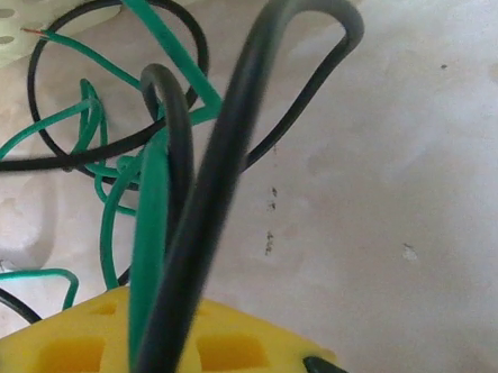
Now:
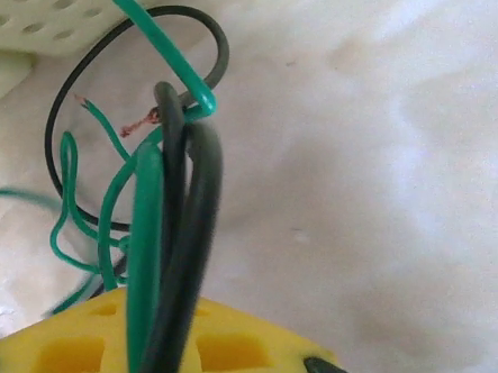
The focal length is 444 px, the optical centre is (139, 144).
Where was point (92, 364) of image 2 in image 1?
on the gripper
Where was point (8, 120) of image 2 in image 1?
[71, 62]
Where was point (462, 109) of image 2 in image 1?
out of view
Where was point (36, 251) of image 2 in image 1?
[74, 212]
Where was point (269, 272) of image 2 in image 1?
[362, 285]
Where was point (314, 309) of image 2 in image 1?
[408, 335]
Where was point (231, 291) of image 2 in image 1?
[310, 298]
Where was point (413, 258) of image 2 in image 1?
out of view
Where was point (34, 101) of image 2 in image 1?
[109, 47]
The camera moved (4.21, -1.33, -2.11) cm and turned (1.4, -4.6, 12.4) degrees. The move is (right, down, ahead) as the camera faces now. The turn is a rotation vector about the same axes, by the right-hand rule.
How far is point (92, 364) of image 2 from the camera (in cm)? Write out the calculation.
Match in image 1: it moves with the camera, so can't triangulate
Depth by eye ≈ 7.0 cm
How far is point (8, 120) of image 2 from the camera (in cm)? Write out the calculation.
Match in image 1: (71, 62)
Lens distortion: small
Corrected for the turn = (71, 62) rotated by (-1.4, 4.6, -12.4) degrees = (92, 86)
Parallax in x = 92 - 8 = 84 px
Pixels from centre = 92 - 139 = -47 px
Depth = (focal length × move right - pixels from centre × move ahead) / parallax = (444 × 4.21 - (-47) × (-2.11)) / 84 = (1869.24 - 99.17) / 84 = 1770.07 / 84 = 21.1 cm
